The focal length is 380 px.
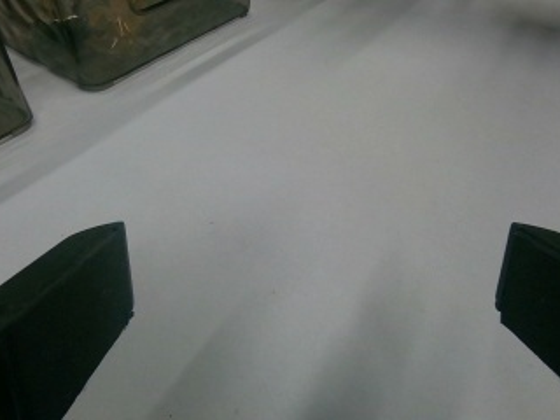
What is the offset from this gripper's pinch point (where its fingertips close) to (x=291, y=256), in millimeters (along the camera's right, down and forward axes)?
(-4, 12, 43)

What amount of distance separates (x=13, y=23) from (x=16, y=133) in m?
0.070

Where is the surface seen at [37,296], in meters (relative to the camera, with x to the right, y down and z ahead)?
(-0.039, 0.014, 0.060)

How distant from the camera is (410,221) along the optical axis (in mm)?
178

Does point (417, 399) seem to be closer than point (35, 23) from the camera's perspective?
Yes

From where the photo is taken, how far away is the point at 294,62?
25.7 cm

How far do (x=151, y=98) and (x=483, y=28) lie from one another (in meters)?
0.305

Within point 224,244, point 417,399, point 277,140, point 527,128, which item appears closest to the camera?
point 417,399

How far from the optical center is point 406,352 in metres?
0.136

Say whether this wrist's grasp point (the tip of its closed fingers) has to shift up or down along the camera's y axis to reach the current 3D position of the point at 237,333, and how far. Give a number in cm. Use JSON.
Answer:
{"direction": "down", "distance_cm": 3.6}

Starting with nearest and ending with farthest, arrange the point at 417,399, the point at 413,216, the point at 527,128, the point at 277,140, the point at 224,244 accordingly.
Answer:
1. the point at 417,399
2. the point at 224,244
3. the point at 413,216
4. the point at 277,140
5. the point at 527,128

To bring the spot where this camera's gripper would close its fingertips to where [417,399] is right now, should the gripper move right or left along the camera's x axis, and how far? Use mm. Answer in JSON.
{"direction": "right", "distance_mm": 37}

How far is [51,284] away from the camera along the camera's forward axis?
0.063 meters

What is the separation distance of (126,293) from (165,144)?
11.7cm

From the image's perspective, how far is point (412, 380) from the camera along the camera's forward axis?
130mm

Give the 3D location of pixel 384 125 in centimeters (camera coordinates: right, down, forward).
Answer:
(6.1, -5.0, 22.4)

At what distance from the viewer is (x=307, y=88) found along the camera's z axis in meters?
0.238

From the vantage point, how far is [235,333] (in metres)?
0.132

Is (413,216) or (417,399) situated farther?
(413,216)

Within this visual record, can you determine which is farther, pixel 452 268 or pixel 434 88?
pixel 434 88

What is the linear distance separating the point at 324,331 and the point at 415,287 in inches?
1.76

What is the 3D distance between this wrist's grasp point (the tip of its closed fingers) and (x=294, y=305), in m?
0.040

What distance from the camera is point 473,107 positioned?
25.1 centimetres

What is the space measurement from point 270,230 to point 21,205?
102 millimetres

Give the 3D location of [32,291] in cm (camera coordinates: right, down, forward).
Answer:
(-4.0, 1.3, 6.1)

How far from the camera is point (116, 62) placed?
203 millimetres

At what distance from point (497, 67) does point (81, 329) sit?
332 millimetres
